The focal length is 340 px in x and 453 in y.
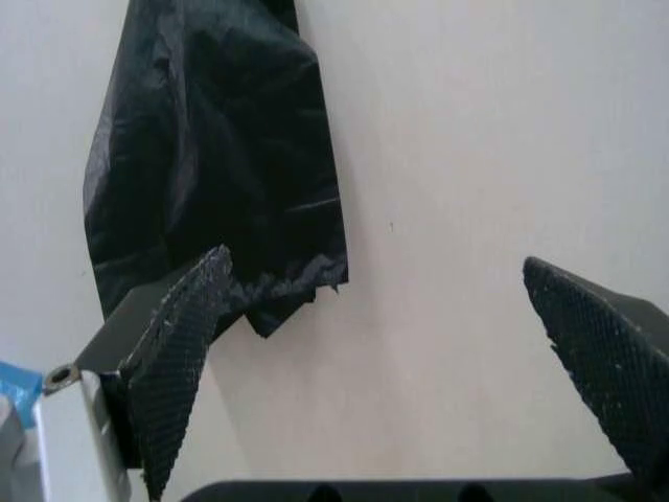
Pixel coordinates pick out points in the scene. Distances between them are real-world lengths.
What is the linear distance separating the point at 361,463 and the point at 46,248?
58.2 cm

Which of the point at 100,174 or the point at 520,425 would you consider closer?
the point at 100,174

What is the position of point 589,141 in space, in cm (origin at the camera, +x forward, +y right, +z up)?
(45.4, 35.0, 11.6)

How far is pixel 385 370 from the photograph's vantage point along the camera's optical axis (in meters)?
0.55

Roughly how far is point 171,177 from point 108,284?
0.393ft

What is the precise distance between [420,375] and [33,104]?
65.8 centimetres

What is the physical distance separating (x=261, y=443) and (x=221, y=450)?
0.262 feet

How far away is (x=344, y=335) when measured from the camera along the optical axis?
0.55m

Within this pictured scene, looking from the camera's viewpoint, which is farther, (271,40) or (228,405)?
(228,405)

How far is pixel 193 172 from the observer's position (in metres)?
0.40

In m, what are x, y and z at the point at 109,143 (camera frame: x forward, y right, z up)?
(0.386, -0.253, 0.096)

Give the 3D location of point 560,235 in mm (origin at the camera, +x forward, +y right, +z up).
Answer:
(485, 332, 22)

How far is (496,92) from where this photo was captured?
45.4cm

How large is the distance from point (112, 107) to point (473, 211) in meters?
0.47

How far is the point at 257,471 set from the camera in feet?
2.02

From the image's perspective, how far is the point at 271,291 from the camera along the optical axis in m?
0.44

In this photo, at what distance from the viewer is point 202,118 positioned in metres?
0.39

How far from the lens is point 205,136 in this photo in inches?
15.61

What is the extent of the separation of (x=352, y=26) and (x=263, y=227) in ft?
0.77

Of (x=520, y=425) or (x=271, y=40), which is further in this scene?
(x=520, y=425)

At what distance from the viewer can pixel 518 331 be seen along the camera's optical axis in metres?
0.52
